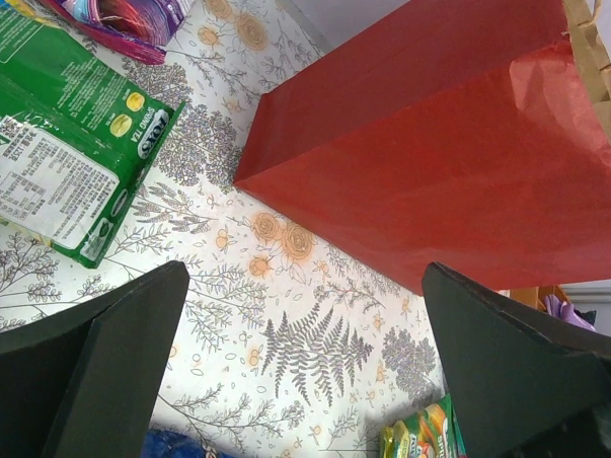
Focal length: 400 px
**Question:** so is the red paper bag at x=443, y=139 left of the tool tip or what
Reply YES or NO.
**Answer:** NO.

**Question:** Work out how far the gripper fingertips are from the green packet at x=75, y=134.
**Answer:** 0.198m, roughly.

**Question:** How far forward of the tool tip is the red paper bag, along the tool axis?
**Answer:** Roughly 0.107m ahead of the tips.

